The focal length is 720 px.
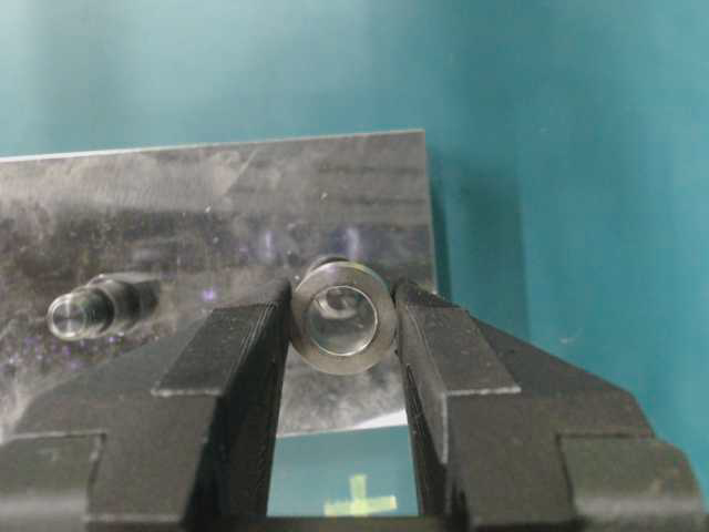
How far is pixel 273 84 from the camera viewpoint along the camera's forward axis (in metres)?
0.259

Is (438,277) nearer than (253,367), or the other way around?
(253,367)

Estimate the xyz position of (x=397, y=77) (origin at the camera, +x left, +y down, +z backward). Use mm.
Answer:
(-17, -73, -263)

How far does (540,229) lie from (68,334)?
0.557 ft

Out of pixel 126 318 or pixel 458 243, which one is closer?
pixel 126 318

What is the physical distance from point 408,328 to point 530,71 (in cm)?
16.9

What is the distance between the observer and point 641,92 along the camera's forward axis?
0.269 meters

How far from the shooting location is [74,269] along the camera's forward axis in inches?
9.21

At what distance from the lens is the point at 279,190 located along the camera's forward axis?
23.7 cm

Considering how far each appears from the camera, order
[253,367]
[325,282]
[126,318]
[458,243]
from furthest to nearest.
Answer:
[458,243], [126,318], [325,282], [253,367]

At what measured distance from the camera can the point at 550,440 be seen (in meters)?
0.080

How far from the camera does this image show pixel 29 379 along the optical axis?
235mm

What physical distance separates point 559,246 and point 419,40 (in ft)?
0.303

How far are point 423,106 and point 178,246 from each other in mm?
102

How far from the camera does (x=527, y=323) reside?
0.270 metres

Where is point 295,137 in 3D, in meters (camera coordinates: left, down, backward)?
(0.020, -0.050, -0.261)

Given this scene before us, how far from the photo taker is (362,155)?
0.239 meters

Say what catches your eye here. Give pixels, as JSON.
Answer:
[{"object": "washer", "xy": [341, 314]}]
